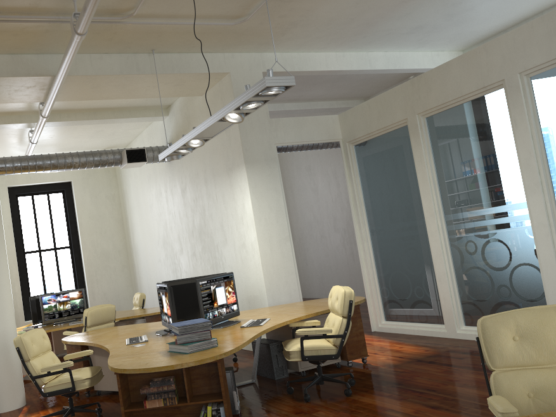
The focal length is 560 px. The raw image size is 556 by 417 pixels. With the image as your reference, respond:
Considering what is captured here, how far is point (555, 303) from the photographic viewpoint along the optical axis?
6.51 m

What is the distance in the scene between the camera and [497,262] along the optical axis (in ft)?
23.4

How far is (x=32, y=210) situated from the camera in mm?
20282

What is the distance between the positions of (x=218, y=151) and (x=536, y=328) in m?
6.55

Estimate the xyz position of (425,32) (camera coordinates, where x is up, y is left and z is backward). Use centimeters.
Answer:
(272, -222, -929)

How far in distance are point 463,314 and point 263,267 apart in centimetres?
262

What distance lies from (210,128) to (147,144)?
19.9 ft

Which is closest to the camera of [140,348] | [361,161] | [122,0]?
[140,348]

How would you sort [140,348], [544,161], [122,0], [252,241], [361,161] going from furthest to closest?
[361,161], [252,241], [544,161], [122,0], [140,348]

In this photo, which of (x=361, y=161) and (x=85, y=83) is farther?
(x=361, y=161)

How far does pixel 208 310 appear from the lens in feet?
19.3

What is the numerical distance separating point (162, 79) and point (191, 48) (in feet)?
1.97

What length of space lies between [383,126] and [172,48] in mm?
3178

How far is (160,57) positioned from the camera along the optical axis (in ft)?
25.5

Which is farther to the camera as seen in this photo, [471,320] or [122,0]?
[471,320]

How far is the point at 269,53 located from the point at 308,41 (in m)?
0.59

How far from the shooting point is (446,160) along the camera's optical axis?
7.61m

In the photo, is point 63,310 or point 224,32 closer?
point 224,32

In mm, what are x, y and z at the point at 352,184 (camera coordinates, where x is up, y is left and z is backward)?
(366, -1120, -9080)

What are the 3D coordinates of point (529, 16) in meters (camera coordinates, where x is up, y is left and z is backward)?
(2.97, -3.81, -9.58)

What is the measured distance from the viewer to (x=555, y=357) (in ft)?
9.44

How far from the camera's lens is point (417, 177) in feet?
26.2

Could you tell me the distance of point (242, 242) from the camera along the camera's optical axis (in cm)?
855
